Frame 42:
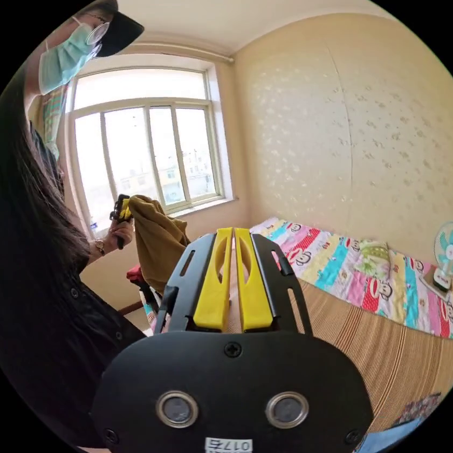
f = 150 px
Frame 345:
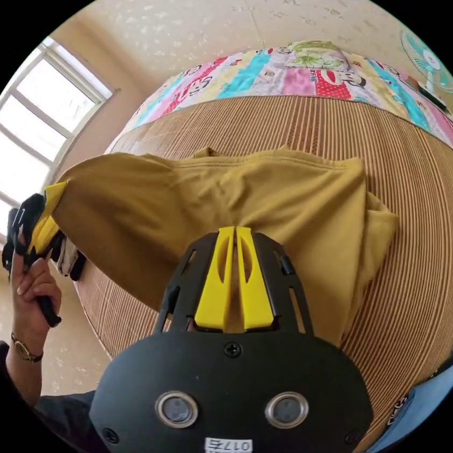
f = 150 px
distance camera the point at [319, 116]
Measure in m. 0.23
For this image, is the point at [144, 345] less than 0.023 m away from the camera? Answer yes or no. No
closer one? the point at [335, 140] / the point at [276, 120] point at [335, 140]
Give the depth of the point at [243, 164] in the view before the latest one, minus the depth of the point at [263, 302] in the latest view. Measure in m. 1.78
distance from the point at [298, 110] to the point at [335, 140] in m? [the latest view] 0.12
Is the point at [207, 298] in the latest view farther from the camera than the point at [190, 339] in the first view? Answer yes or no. Yes
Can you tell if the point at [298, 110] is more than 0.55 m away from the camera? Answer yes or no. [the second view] No
